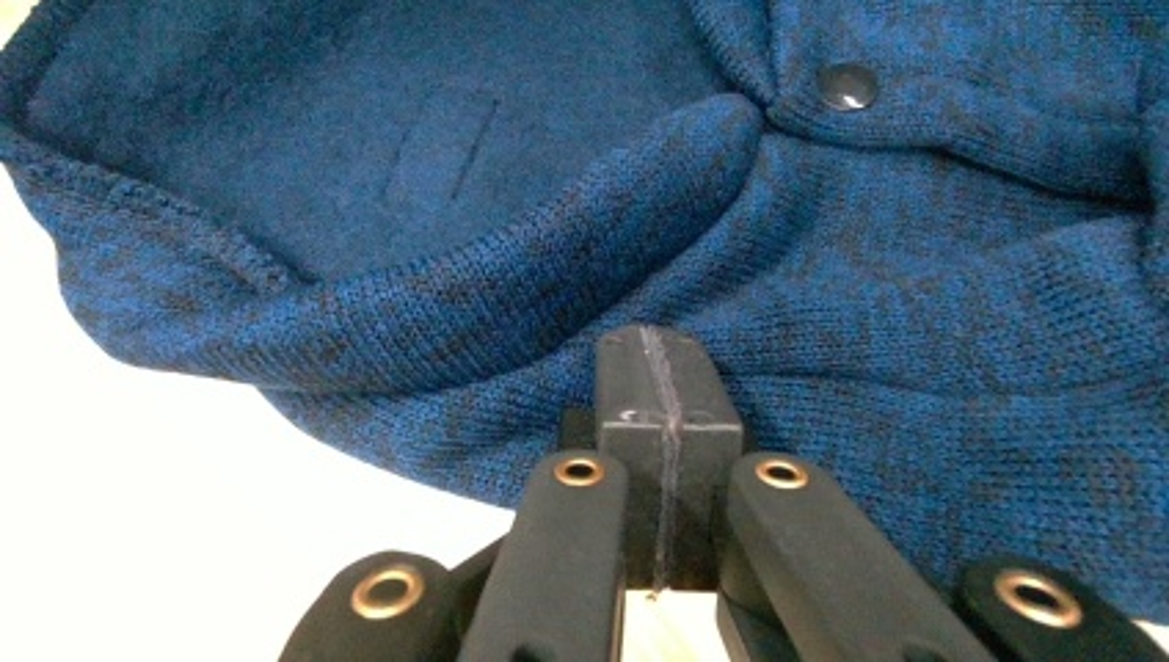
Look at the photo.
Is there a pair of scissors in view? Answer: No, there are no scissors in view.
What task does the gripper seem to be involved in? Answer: It seems to be handling a piece of clothing, perhaps to fold or straighten it.
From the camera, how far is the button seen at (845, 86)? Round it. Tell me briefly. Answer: It's roughly 14 cm from the lens.
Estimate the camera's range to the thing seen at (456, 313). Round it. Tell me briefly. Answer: Somewhere near 10 cm.
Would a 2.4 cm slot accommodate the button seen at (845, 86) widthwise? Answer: Yes.
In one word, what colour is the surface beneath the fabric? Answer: White
